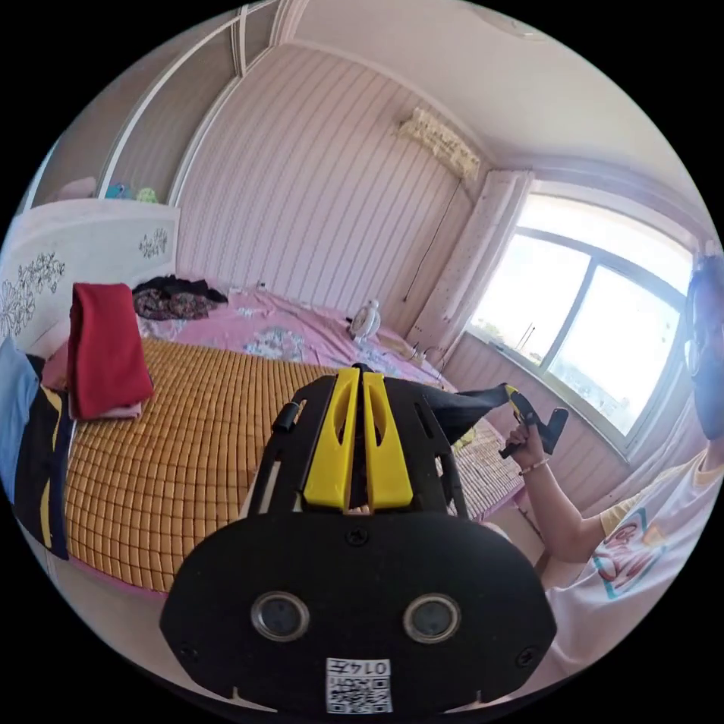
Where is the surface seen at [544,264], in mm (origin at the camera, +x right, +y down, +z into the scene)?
(2270, -1240, 1920)

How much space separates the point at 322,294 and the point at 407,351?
1.210 m

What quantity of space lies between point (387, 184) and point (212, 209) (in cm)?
194.4

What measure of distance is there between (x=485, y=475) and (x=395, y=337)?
183.9 cm

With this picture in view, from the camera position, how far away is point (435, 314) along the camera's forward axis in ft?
8.813

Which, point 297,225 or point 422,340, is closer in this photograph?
point 297,225

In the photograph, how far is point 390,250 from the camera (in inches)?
96.05

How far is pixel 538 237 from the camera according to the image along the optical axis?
6.562ft

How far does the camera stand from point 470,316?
251.8 centimetres

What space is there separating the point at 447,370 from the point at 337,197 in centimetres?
247.7

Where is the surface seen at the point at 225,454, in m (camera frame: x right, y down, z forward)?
(-0.470, 0.315, 0.606)

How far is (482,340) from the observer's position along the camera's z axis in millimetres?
2328

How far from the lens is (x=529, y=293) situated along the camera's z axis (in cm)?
208.1

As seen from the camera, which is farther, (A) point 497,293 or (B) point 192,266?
(A) point 497,293

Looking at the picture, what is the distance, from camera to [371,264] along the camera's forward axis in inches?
97.33

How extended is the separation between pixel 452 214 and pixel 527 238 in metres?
1.115

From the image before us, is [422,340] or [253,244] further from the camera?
[422,340]

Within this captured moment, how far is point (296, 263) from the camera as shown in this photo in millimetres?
2195

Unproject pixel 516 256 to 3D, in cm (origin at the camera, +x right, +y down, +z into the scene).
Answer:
(209.5, -146.1, 225.8)

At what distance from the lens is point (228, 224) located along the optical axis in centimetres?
168.7

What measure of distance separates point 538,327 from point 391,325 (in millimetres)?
1914
